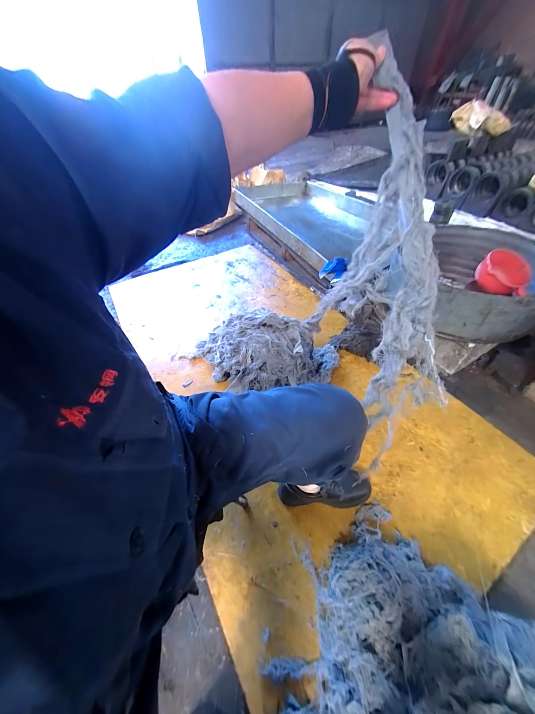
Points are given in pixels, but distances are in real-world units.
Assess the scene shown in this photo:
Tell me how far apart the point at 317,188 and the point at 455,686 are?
8.550 feet

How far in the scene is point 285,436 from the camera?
0.39 meters

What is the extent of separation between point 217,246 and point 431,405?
5.662 feet

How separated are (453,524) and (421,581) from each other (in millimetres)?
222

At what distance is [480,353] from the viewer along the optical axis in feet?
3.38

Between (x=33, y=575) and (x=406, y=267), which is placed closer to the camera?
(x=33, y=575)

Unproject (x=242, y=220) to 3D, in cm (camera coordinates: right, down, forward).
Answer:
(-21.1, -113.3, 203.0)

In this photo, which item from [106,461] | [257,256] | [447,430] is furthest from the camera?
[257,256]

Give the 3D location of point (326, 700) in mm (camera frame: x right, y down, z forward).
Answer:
(116, 677, 483)

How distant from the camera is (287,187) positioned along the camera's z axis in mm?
2131

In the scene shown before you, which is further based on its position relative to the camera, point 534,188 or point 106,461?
point 534,188

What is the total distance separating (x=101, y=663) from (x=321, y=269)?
4.181 feet

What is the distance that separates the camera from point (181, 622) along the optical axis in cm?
57.7

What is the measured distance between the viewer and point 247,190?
6.991 feet

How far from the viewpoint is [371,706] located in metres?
0.46

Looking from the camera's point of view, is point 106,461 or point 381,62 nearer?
point 106,461

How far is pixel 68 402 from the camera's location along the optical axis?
0.18m

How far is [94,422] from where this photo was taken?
0.642 ft

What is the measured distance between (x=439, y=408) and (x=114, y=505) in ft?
3.43

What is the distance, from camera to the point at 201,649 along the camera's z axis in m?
0.55

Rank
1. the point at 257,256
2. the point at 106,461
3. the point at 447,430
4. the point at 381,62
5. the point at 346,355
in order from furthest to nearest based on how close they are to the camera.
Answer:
the point at 257,256, the point at 346,355, the point at 447,430, the point at 381,62, the point at 106,461

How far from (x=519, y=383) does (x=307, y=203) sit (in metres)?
1.85

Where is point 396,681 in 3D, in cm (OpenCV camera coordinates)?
(24.9, 62.5, 47.2)
